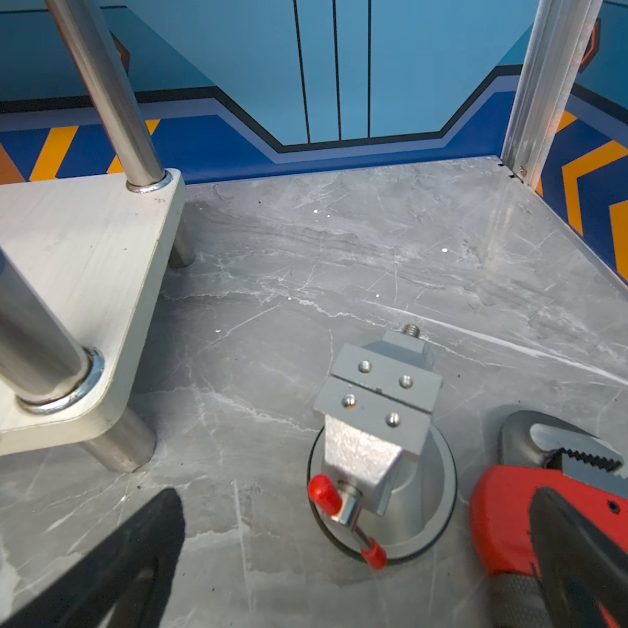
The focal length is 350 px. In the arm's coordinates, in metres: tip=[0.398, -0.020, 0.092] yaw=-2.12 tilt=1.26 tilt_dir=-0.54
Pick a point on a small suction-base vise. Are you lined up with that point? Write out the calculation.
Small suction-base vise: at (381, 435)
Where the gripper would land if it went straight down: (352, 521)
Offset right in the image ≈ 0.010 m
Offset up in the image ≈ 0.019 m
Image right, in the arm's axes = (cos(yaw), sin(yaw)) = (cos(-2.12), sin(-2.12)) = (-0.522, -0.853)
Image up, in the arm's axes = (-sin(yaw), cos(yaw)) = (0.853, -0.522)
Move = offset right · image right + offset up · image up = 0.010 · (-0.522, -0.853) + 0.019 · (0.853, -0.522) = (0.011, -0.018) m
Target = tip + move = (0.398, -0.020) + (0.011, -0.018) = (0.409, -0.038) m
Distance to move = √(0.011² + (-0.018)²) = 0.021 m
Lined up (within 0.02 m)? 0.021 ≥ 0.02, so no
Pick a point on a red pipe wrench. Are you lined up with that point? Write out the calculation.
Red pipe wrench: at (507, 517)
Where the gripper would land if it went straight down: (352, 521)
Offset right in the image ≈ 0.064 m
Offset up in the image ≈ 0.013 m
Image right, in the arm's axes = (cos(yaw), sin(yaw)) = (cos(-2.12), sin(-2.12)) = (-0.522, -0.853)
Image up, in the arm's axes = (-sin(yaw), cos(yaw)) = (0.853, -0.522)
Move = offset right · image right + offset up · image up = 0.064 · (-0.522, -0.853) + 0.013 · (0.853, -0.522) = (-0.022, -0.061) m
Target = tip + move = (0.398, -0.020) + (-0.022, -0.061) = (0.376, -0.081) m
Distance to move = √((-0.022)² + (-0.061)²) = 0.065 m
Lined up (within 0.02 m)? 0.065 ≥ 0.02, so no
